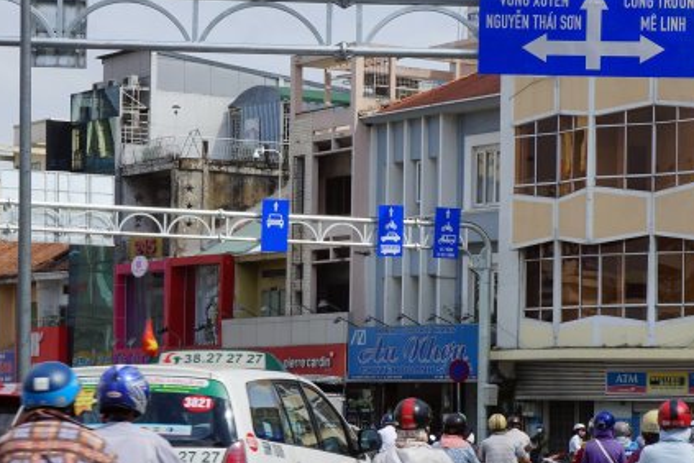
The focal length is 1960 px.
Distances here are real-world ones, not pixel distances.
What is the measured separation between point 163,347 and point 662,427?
53544mm

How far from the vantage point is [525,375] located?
2036 inches

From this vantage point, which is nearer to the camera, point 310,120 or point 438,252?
point 438,252

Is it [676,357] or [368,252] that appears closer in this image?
[676,357]

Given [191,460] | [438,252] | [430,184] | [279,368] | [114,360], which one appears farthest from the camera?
[114,360]

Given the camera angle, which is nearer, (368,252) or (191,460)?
(191,460)

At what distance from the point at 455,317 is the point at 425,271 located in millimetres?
1912

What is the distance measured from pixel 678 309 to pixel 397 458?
37.1 m

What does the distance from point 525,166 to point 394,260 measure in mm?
6935

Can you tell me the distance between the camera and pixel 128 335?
68.7 m

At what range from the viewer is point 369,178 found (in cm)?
5799

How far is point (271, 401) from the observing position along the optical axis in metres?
13.0

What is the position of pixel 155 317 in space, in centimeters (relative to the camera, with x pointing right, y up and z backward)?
(-655, -294, -6680)

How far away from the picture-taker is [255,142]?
70098 millimetres

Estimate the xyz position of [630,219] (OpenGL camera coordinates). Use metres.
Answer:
(7.07, 0.31, -48.68)

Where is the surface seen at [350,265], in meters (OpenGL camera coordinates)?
(0.10, -1.01, -58.96)

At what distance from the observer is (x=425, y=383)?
2156 inches

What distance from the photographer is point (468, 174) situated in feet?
180

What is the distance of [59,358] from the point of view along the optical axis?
7213cm

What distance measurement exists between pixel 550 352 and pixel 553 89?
673cm

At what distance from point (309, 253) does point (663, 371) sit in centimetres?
1543

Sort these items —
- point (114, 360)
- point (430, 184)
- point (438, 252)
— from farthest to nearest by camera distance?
point (114, 360) → point (430, 184) → point (438, 252)

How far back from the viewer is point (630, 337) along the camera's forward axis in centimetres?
4870
